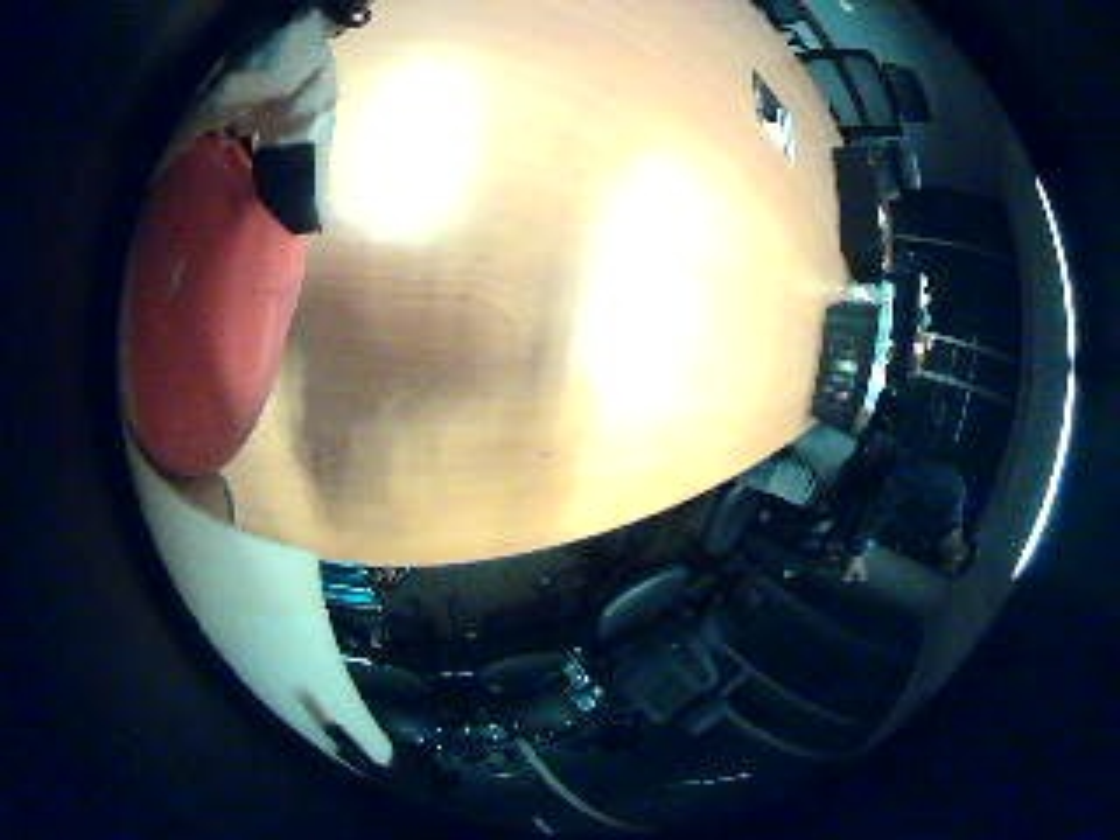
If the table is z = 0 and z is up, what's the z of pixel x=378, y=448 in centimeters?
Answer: 0.0 centimeters
